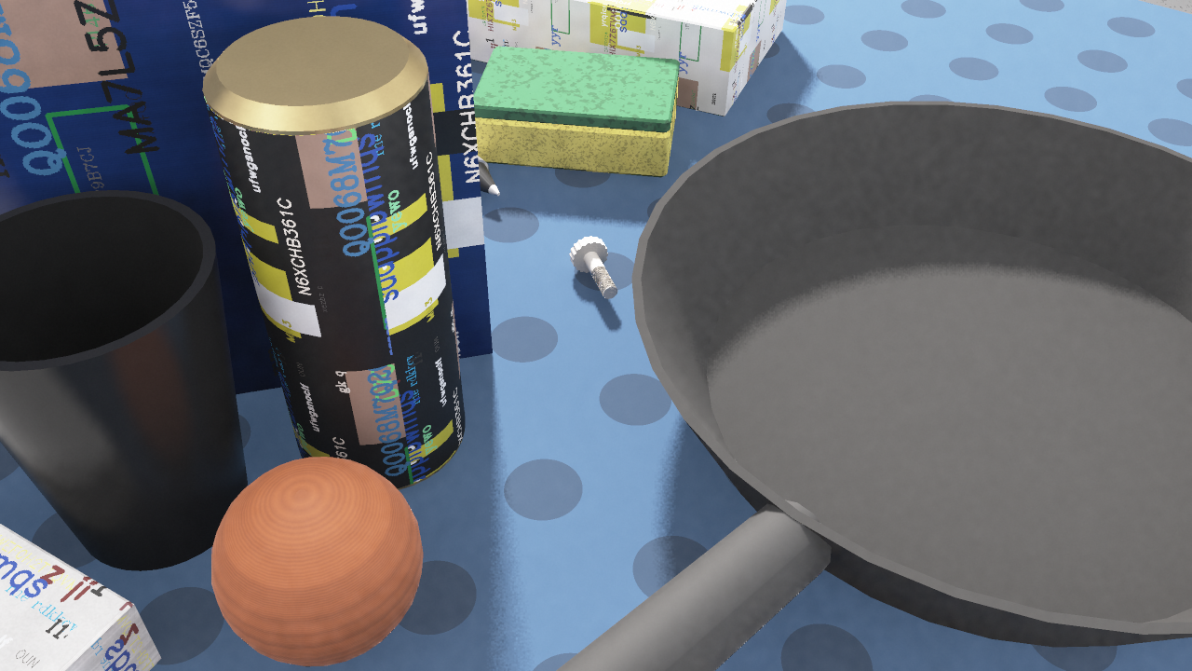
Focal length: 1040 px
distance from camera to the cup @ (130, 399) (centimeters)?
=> 25 cm or so.
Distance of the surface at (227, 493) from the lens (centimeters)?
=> Maybe 30 cm.
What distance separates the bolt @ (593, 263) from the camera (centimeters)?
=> 39 cm.
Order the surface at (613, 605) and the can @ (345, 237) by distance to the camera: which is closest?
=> Pretty sure it's the can @ (345, 237).
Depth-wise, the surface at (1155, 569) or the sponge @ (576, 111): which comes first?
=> It looks like the surface at (1155, 569) is nearer.
